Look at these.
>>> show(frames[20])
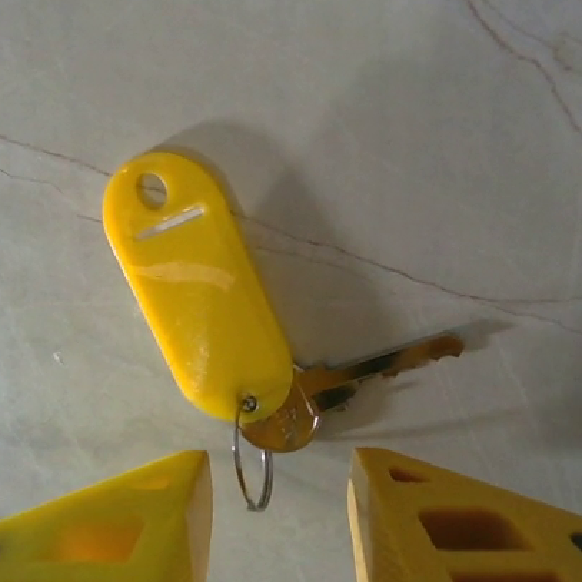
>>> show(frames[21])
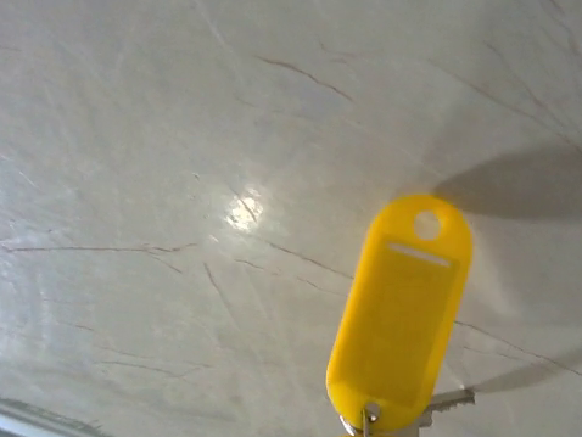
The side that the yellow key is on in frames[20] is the left.
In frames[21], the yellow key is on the right.
